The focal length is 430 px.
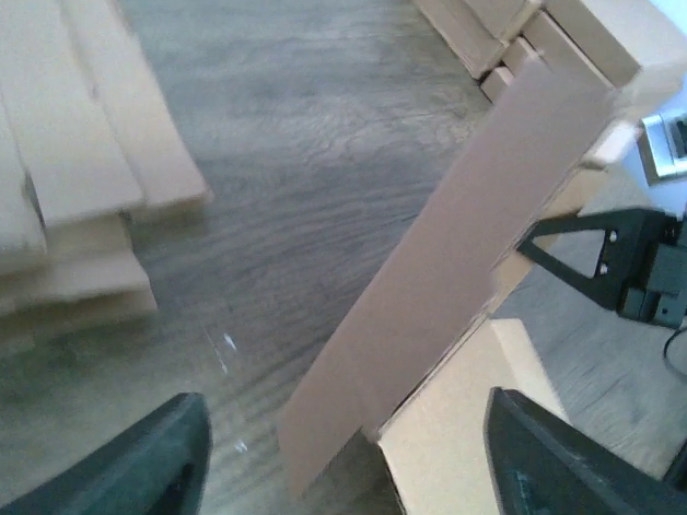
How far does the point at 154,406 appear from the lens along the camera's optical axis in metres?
0.241

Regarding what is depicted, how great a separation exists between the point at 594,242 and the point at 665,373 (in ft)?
0.504

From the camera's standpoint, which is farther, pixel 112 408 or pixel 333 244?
pixel 333 244

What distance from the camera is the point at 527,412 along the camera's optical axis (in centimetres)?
7.7

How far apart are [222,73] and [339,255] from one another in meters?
0.202

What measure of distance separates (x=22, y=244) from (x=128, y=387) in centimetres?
10.1

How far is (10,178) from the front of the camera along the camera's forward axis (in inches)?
10.35

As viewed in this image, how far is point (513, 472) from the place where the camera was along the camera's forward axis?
0.081 m

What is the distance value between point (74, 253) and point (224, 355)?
109 mm

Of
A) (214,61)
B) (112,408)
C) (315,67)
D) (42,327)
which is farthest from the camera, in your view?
(315,67)

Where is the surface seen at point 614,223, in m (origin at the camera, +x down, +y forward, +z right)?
(-0.021, 0.264, 0.169)

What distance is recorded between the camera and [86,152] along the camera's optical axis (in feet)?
0.949

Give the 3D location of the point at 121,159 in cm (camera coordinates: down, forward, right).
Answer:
(-6.8, 29.5, -15.3)

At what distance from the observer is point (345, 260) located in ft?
1.120

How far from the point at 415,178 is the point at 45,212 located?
0.304 m

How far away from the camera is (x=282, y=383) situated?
27.5 cm

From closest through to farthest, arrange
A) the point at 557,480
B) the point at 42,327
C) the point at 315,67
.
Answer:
the point at 557,480 → the point at 42,327 → the point at 315,67

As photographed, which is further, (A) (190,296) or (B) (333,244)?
(B) (333,244)

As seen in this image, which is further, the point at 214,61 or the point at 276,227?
the point at 214,61

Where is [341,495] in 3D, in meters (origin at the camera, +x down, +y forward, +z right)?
(0.144, 0.256, -0.001)

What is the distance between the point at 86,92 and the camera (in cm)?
31.2

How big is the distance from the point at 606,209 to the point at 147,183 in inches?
20.66

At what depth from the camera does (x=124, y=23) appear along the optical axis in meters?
0.358
